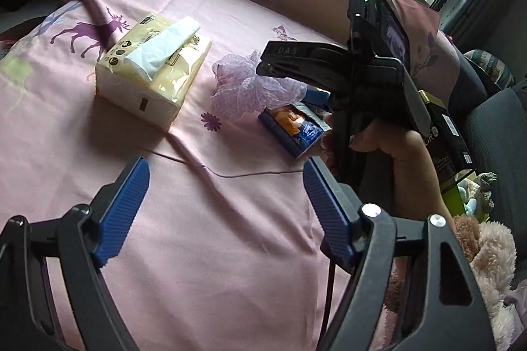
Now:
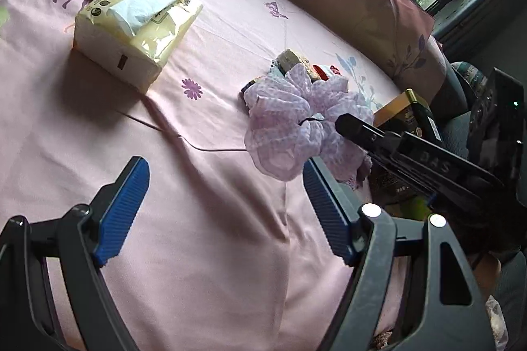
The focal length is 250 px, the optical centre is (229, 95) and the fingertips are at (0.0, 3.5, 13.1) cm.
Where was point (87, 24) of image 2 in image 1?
[107, 73]
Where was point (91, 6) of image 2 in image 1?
[108, 56]
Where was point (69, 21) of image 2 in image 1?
[89, 70]
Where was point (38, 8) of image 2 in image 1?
[58, 59]
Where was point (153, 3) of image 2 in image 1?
[165, 47]
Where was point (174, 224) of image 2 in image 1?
[205, 246]
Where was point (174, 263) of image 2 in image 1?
[207, 281]
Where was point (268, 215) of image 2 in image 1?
[294, 231]
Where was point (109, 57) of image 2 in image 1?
[131, 101]
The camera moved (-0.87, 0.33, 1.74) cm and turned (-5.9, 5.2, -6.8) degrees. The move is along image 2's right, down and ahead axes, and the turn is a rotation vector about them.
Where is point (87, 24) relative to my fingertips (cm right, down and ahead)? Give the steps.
Same point in image 1: (107, 73)
Lens distortion: too large to triangulate
Depth by eye ≈ 17.7 cm
Right of the camera ≈ -11.8 cm
Down from the camera ≈ -5.9 cm
Offset = (right, down, depth) - fingertips = (-11.8, -5.9, 17.7) - (0.0, 3.5, 13.1) = (-11.8, -9.4, 4.6) cm
Between the fingers? no
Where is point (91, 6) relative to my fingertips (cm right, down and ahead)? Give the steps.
Same point in image 1: (108, 56)
Lens distortion: too large to triangulate
Depth by eye ≈ 17.8 cm
Right of the camera ≈ -11.7 cm
Down from the camera ≈ -7.5 cm
Offset = (right, down, depth) - fingertips = (-11.7, -7.5, 17.8) - (0.0, 3.5, 13.1) = (-11.7, -11.0, 4.7) cm
Between the fingers? no
